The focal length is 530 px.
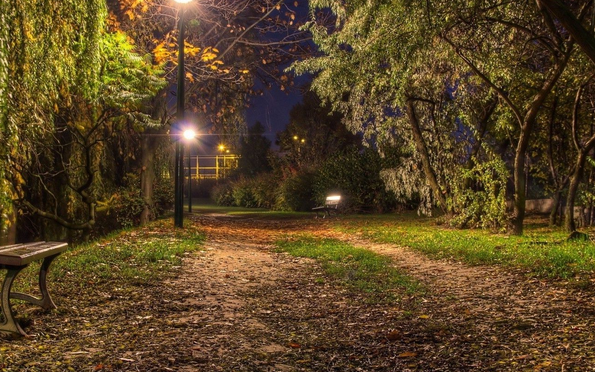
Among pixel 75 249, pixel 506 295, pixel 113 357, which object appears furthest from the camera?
pixel 75 249

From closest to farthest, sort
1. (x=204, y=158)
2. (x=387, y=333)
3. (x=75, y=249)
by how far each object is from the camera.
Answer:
1. (x=387, y=333)
2. (x=75, y=249)
3. (x=204, y=158)

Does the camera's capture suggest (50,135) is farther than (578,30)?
Yes

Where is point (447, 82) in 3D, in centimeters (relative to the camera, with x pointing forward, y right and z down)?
(1528, 421, -292)

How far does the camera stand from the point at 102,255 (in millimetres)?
8470

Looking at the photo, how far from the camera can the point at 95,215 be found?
582 inches

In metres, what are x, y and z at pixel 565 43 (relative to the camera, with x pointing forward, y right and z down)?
(10.63, 5.17, -2.77)

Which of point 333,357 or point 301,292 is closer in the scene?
point 333,357

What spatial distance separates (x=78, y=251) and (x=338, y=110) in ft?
37.9

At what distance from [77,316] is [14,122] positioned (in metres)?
2.39

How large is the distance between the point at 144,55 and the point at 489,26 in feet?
27.6

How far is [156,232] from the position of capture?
41.0 ft

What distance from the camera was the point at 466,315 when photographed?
543 cm

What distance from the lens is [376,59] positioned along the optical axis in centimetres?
1348

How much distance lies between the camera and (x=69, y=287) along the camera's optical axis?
6166 millimetres

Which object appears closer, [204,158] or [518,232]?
[518,232]

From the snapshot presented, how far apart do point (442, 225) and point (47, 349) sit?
14.2 metres

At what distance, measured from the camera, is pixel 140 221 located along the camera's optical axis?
17.0m

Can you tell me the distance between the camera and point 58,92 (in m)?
8.82

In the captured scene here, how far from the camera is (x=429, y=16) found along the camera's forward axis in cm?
1016

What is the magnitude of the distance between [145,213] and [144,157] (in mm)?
1852

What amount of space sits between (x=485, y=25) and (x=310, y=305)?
7961mm

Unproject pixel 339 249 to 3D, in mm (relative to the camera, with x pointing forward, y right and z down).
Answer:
(11512, 894, 1365)
